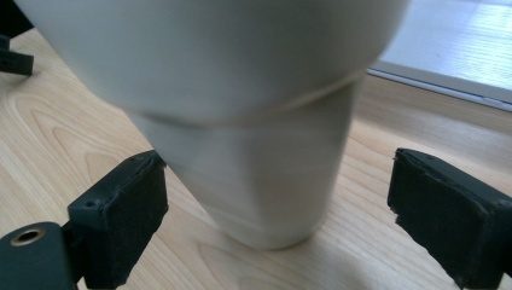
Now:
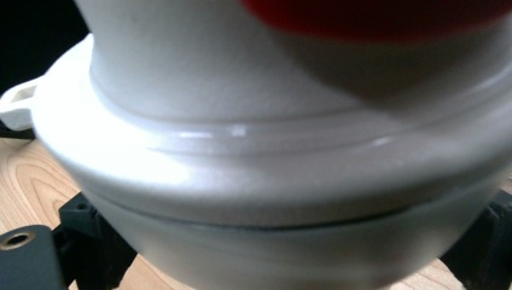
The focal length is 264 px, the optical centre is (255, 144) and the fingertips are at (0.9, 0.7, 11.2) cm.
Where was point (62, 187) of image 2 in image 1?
[60, 117]
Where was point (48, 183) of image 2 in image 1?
[47, 113]
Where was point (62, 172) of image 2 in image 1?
[59, 103]
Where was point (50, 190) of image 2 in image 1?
[49, 119]
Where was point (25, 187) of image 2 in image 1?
[26, 117]
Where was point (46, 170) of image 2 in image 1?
[44, 103]
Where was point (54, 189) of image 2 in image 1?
[53, 118]
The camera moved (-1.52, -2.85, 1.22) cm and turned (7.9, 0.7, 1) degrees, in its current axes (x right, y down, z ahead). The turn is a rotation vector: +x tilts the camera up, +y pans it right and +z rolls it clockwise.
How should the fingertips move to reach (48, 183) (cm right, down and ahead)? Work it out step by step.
Same point in image 1: (47, 113)
Lens distortion: small
Without the rotation = (47, 113) rotated by (-7.9, -0.7, -1) degrees = (43, 153)
Disparity in y = 153 - 183 = -30 px
Pixels from centre = 153 - 144 = 9 px
Depth = (focal length * move down - pixels from centre * move ahead) / disparity = (264 * (-2.85) - 9 * 1.22) / (-30) = (-752.4 - 10.98) / (-30) = -763.38 / (-30) = 25.4 cm
Right of the camera ~ -20.2 cm
Down from the camera ~ 3.7 cm
From the fingertips = (right, down, depth) - fingertips = (-20.2, 3.7, 25.4) - (0.9, 0.7, 11.2) = (-21.1, 3.0, 14.2) cm
Between the fingers? no
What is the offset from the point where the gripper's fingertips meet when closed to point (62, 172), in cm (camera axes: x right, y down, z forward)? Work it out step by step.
Same point in image 1: (59, 103)
Lens distortion: small
Without the rotation = (59, 103) rotated by (-7.9, -0.7, -1) degrees = (56, 143)
Disparity in y = 143 - 172 = -29 px
Pixels from centre = 143 - 144 = -1 px
Depth = (focal length * move down - pixels from centre * move ahead) / disparity = (264 * (-2.85) - (-1) * 1.22) / (-29) = (-752.4 - (-1.22)) / (-29) = -751.18 / (-29) = 25.9 cm
Right of the camera ~ -19.2 cm
Down from the camera ~ 2.7 cm
From the fingertips = (right, down, depth) - fingertips = (-19.2, 2.7, 25.9) - (0.9, 0.7, 11.2) = (-20.1, 2.0, 14.7) cm
Between the fingers? no
